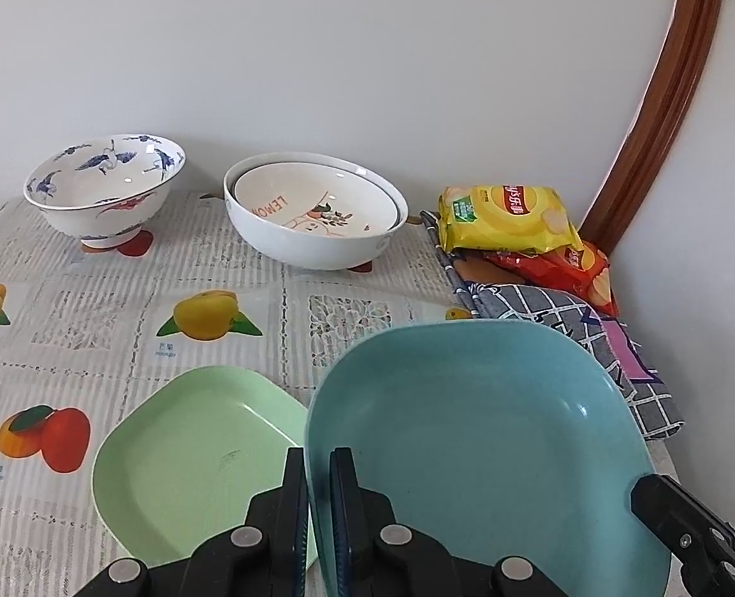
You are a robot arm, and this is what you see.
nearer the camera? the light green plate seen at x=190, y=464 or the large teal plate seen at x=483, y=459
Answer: the large teal plate
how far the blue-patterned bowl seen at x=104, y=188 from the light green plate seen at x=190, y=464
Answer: approximately 0.362 m
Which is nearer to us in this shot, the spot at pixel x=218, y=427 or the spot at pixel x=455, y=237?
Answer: the spot at pixel x=218, y=427
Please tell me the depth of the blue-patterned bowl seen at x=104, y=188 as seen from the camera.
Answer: approximately 0.386 m
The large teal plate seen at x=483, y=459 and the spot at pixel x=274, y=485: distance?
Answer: approximately 0.147 m
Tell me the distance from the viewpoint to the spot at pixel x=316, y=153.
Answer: approximately 0.494 m
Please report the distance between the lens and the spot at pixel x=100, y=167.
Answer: approximately 0.381 m
